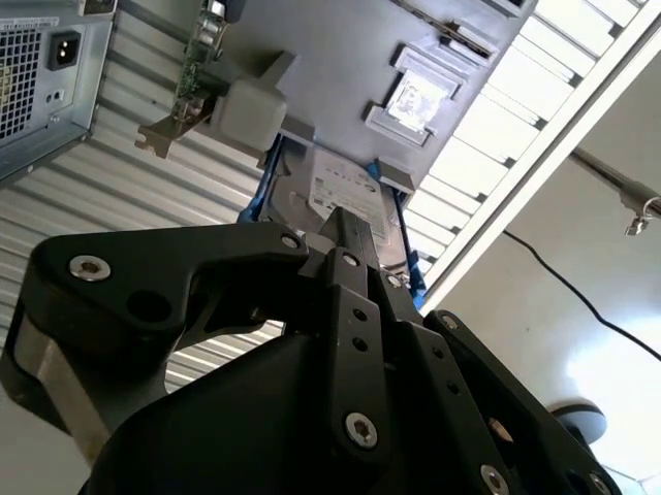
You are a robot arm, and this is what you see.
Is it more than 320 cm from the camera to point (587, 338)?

No.

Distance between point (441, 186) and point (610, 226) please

Approx. 124 cm.

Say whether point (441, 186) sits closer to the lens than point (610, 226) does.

Yes.

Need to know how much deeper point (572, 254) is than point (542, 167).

Approx. 102 cm.

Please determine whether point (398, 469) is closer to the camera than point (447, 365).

Yes.

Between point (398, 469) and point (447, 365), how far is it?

Approx. 3 cm.

